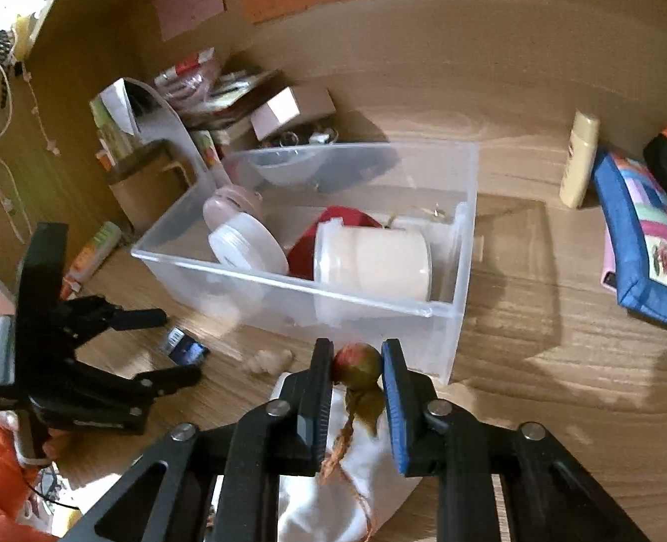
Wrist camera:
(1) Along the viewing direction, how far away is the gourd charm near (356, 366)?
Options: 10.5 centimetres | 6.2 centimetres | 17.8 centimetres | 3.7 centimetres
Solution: 10.5 centimetres
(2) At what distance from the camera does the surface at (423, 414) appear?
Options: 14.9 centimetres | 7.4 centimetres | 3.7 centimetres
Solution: 7.4 centimetres
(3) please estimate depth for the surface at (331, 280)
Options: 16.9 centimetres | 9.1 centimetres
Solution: 16.9 centimetres
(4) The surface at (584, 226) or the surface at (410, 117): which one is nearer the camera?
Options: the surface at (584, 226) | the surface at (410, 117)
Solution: the surface at (584, 226)
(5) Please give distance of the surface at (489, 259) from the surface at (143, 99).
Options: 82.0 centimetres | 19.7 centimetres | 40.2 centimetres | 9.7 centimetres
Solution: 40.2 centimetres
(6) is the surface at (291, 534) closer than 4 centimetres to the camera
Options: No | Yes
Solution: No
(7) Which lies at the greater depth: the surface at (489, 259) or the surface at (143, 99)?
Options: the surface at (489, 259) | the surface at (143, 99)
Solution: the surface at (143, 99)
